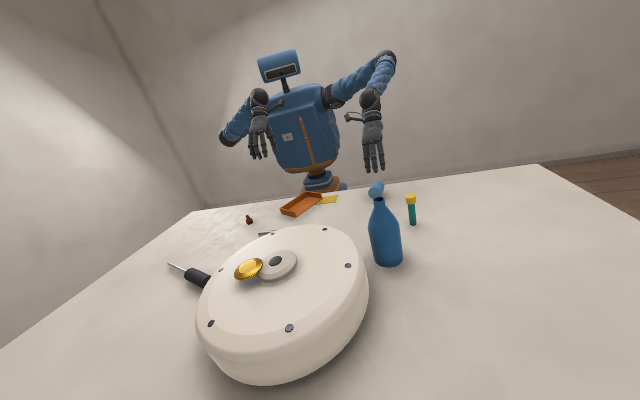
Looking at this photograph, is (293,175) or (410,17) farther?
(293,175)

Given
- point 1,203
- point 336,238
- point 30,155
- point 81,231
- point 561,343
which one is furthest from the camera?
point 81,231

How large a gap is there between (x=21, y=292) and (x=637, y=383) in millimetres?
2978

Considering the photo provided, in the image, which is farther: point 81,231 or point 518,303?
point 81,231

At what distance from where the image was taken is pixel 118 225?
2.318m

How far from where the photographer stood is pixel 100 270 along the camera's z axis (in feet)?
7.009

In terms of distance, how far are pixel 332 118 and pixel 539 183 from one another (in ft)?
3.213

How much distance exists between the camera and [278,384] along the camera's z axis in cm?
35.5

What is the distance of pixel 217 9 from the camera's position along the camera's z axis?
7.076 feet

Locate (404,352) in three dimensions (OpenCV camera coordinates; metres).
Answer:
(0.130, 0.234, 0.349)

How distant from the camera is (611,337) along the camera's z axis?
30.2cm

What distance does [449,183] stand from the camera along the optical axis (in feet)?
2.551

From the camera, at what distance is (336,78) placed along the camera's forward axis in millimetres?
2200

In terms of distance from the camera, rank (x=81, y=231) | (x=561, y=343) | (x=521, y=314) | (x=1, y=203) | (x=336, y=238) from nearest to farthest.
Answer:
1. (x=561, y=343)
2. (x=521, y=314)
3. (x=336, y=238)
4. (x=1, y=203)
5. (x=81, y=231)

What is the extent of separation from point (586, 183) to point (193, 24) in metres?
3.689

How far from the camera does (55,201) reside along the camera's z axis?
1.911 m

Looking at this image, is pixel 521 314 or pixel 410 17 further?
pixel 410 17

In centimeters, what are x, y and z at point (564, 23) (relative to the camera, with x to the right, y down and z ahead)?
(181.3, -130.9, 168.8)

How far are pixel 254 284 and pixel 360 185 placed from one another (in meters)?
2.272

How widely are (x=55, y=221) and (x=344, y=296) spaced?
2716mm

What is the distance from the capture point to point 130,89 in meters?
2.591

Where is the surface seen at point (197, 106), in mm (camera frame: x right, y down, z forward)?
(-1435, -1095, 2666)

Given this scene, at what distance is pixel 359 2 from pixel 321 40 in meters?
0.411
